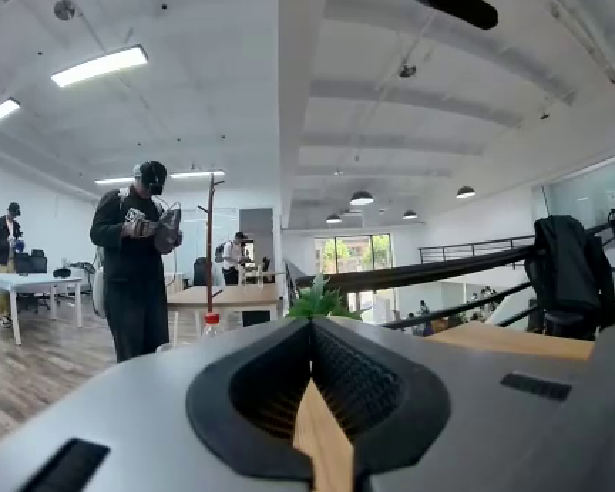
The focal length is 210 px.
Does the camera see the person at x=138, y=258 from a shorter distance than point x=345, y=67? Yes.
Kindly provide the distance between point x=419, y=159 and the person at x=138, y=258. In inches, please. approx 238.1 in
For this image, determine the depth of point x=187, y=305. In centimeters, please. About 138.3 cm from the camera.
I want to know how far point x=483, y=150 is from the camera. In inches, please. Roughly 174.6 in from the viewpoint.
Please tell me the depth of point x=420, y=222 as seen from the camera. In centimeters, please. Point x=420, y=222 sits about 674.7 cm away.
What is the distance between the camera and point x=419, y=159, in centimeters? Roughly 500.2 cm.
